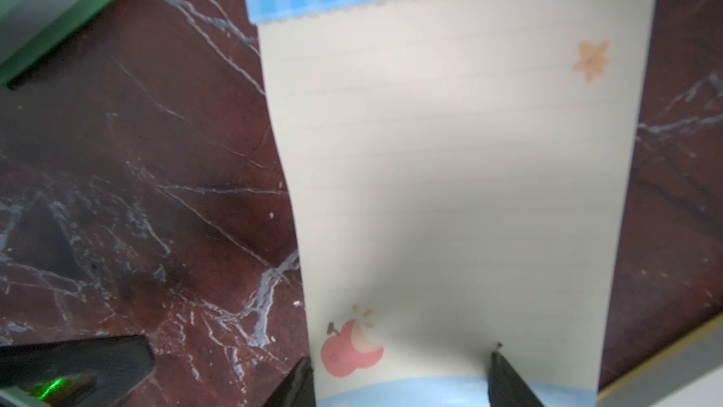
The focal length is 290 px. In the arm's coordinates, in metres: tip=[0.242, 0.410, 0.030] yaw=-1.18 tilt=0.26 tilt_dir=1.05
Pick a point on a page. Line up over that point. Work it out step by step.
Page: pixel (453, 105)
Where the gripper would land: (404, 352)
Error right in the image ≈ 0.012 m
Error up in the image ≈ 0.077 m
Image right, in the arm's axes = (cos(yaw), sin(yaw)) = (cos(-1.18), sin(-1.18)) = (0.381, -0.925)
Image up, in the arm's axes = (-sin(yaw), cos(yaw)) = (0.925, 0.381)
Move = error right × image right + error up × image up = 0.012 × (0.381, -0.925) + 0.077 × (0.925, 0.381) = (0.076, 0.018) m
Target = tip + move = (0.242, 0.410) + (0.076, 0.018) = (0.318, 0.428) m
Distance to move = √(0.076² + 0.018²) = 0.078 m
Lined up before the move (within 0.02 m)? 0.078 ≥ 0.02, so no
